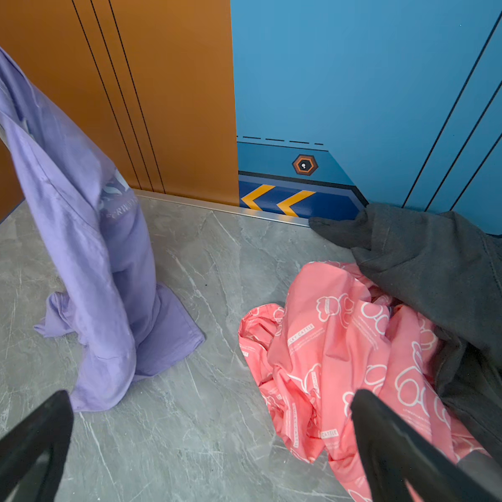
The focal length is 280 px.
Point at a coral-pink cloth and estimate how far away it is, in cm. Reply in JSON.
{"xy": [331, 346], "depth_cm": 29.4}
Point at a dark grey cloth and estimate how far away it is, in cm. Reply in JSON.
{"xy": [428, 257], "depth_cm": 34.1}
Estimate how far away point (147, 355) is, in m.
0.46
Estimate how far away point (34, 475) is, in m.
0.08
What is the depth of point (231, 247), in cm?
57.9
